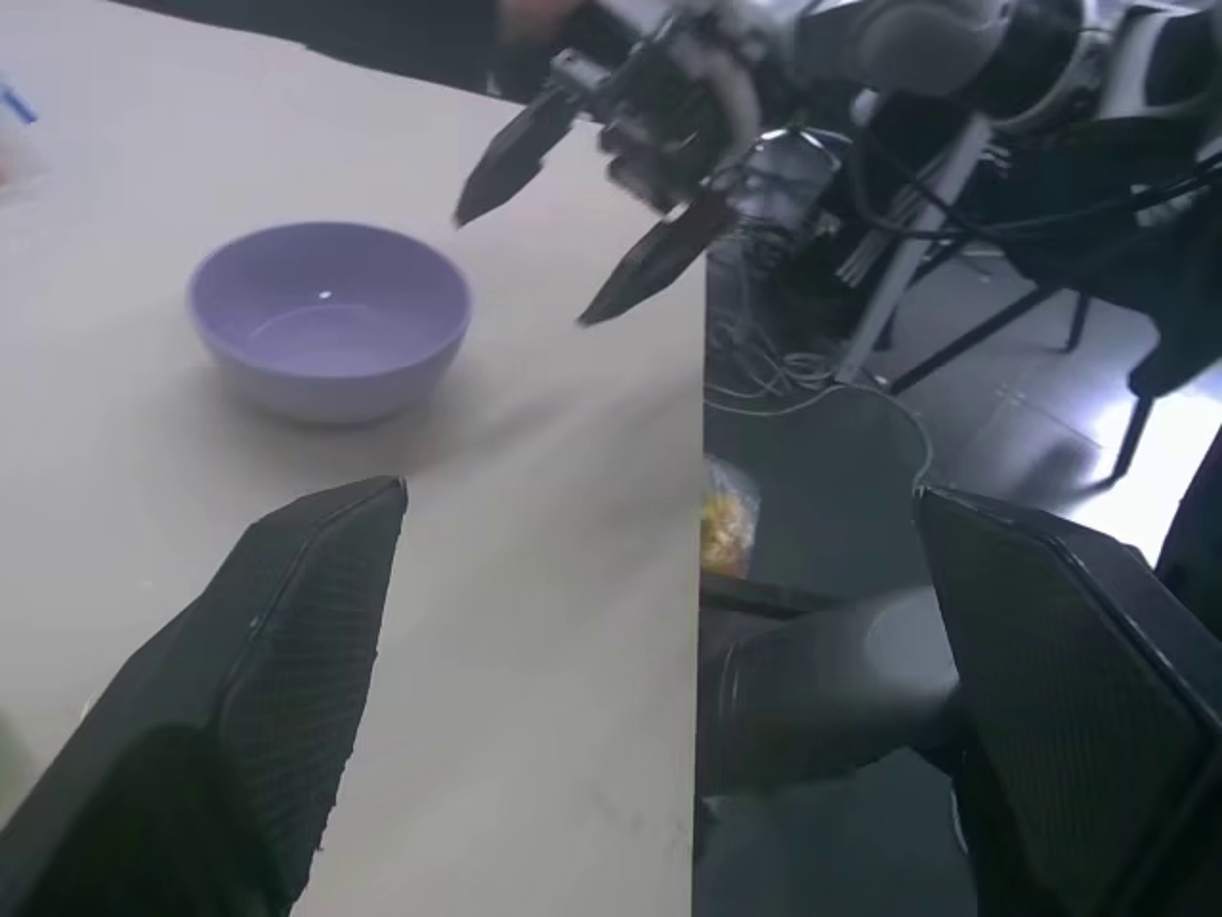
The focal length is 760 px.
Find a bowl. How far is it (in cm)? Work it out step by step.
Location: (333, 323)
Opposite edges: (195, 322), (468, 322)
Apparent size = 468 - 195 = 273 px
Actual size ≈ 13.4 cm
Distance from the camera = focal length * actual size / apparent size = 760 * 13.4 / 273 = 37.3 cm
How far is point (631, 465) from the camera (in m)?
0.414
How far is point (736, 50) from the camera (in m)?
0.299
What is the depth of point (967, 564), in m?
0.089
